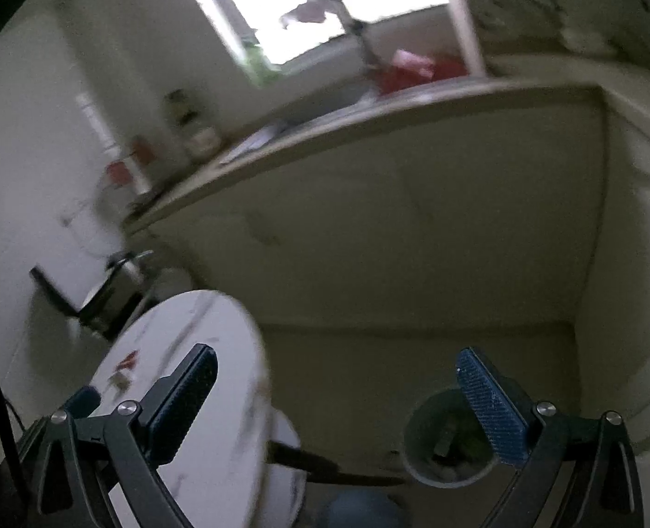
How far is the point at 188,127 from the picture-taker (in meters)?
1.180

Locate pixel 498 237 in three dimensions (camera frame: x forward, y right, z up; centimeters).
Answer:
(55.8, 39.2, 6.1)

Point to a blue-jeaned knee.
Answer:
(361,524)

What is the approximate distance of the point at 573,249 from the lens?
0.483m

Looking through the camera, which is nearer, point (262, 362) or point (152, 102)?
point (262, 362)

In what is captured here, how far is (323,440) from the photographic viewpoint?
0.764m

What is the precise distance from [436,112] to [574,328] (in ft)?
2.521

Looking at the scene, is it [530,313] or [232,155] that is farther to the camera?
[232,155]

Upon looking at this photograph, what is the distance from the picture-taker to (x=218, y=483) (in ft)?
0.646

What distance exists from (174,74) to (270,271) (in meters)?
1.138

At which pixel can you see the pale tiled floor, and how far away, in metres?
(361,362), 0.915 metres

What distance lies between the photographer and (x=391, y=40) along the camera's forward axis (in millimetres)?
767

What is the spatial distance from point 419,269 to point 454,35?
2.748 ft

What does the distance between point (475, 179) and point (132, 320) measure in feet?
3.970

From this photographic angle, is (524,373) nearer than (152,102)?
Yes

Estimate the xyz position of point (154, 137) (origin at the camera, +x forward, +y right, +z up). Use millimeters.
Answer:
(1157, -876, 643)

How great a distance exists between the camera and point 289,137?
617 millimetres

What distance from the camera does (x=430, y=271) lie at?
702 mm

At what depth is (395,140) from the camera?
19.40 inches
